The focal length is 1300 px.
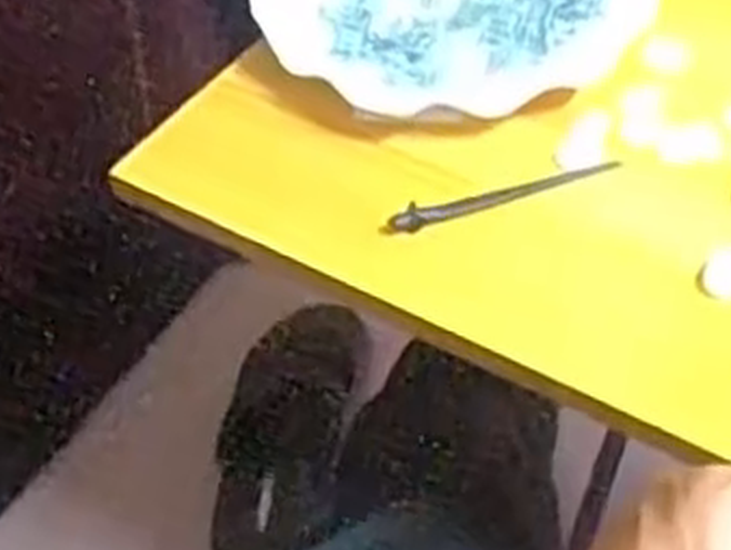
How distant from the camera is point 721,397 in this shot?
0.47 meters

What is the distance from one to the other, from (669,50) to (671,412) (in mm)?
201

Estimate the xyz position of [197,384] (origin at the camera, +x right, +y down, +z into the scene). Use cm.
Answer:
(-13.0, 8.5, 102.2)

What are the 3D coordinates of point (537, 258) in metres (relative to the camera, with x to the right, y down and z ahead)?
(0.069, -0.007, 0.522)

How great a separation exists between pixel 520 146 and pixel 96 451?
1.842ft

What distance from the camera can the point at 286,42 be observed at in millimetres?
586

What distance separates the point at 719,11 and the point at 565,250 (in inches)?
6.74

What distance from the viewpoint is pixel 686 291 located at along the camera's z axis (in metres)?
0.50

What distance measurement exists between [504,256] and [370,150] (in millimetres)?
79

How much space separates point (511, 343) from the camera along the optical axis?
49.8 centimetres

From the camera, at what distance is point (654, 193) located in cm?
53.6

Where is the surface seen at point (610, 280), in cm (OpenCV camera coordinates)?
(9.7, 0.2, 51.1)

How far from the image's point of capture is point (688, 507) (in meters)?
0.34

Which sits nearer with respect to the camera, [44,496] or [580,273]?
[580,273]

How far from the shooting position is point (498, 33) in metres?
0.60

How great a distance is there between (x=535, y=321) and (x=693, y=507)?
0.546 ft

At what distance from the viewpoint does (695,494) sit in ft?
1.14

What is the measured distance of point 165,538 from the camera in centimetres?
100.8

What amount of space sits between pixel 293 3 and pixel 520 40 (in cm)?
10.7
